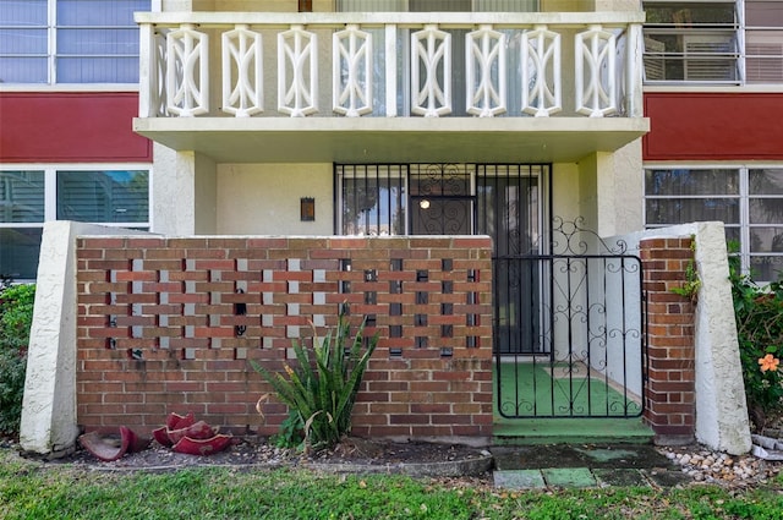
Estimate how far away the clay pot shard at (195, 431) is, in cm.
410.2
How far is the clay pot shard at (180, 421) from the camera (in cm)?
418.8
